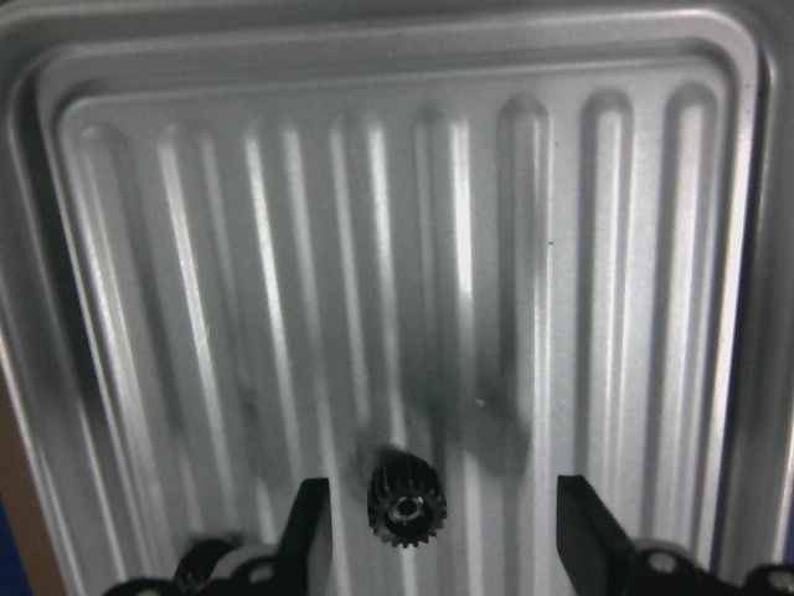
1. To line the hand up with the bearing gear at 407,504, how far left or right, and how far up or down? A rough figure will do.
left by 1 centimeter; up by 0 centimeters
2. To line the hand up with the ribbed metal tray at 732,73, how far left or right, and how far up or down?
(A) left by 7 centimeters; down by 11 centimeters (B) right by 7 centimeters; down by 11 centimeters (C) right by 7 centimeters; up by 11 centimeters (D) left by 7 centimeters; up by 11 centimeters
(C)
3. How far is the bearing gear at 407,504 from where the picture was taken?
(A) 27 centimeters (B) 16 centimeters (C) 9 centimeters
(B)
